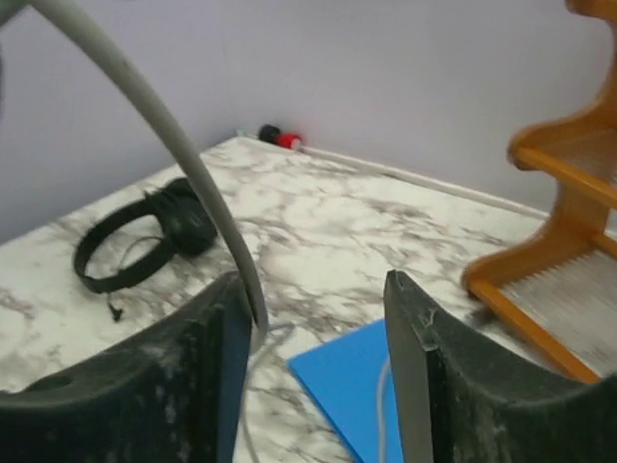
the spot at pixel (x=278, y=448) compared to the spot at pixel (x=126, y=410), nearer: spot at pixel (x=126, y=410)
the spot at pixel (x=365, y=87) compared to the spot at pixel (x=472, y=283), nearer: spot at pixel (x=472, y=283)
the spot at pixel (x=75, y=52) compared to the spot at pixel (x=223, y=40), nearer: spot at pixel (x=75, y=52)
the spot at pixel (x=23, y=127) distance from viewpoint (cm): 73.3
